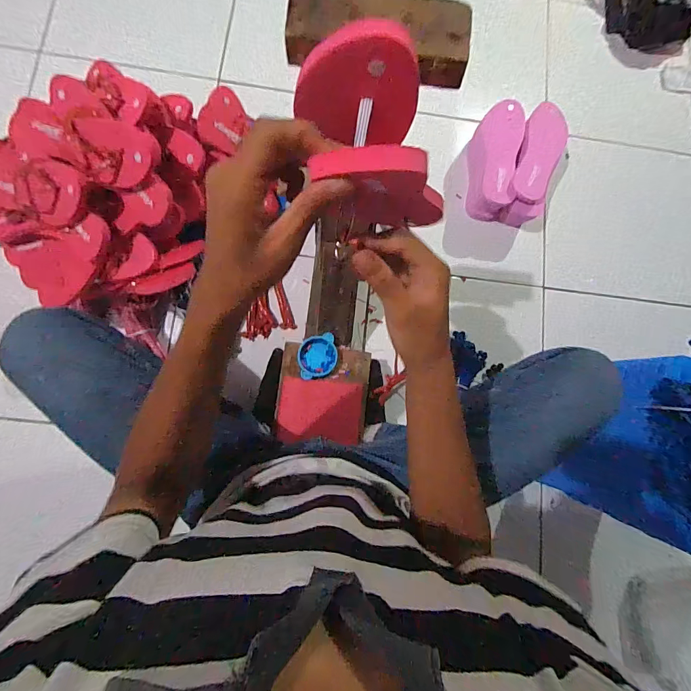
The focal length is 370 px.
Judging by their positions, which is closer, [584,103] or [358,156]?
[358,156]

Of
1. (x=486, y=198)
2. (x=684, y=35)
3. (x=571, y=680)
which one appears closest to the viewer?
(x=571, y=680)

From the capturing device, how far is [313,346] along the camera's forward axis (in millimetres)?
678

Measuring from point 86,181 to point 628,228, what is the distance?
1.318 metres

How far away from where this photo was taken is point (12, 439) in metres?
0.404

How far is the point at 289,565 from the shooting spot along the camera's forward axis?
0.241 m

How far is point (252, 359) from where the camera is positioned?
0.760m

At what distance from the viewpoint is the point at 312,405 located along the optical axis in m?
0.668

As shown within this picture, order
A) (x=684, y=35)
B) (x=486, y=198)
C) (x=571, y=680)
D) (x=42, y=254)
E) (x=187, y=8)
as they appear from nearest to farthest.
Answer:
1. (x=571, y=680)
2. (x=42, y=254)
3. (x=486, y=198)
4. (x=684, y=35)
5. (x=187, y=8)

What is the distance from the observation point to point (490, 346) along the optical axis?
2.741ft

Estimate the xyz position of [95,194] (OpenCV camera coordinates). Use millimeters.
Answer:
(-390, -236, 560)

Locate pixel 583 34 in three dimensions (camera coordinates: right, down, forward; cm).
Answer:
(65.0, -85.0, 97.5)

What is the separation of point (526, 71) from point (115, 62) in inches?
46.67

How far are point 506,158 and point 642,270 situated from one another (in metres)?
0.597

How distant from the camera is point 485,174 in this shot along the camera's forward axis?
2.573ft

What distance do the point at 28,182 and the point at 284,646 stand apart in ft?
2.376

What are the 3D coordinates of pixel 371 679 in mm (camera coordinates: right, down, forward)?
(12, 156, 182)

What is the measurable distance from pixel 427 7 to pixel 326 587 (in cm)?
39.0

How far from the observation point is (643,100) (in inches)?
37.32

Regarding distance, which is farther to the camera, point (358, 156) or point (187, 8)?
point (187, 8)

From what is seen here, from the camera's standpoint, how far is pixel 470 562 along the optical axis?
35.8cm

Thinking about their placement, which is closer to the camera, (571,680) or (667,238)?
(571,680)

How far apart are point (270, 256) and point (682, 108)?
122.4 centimetres
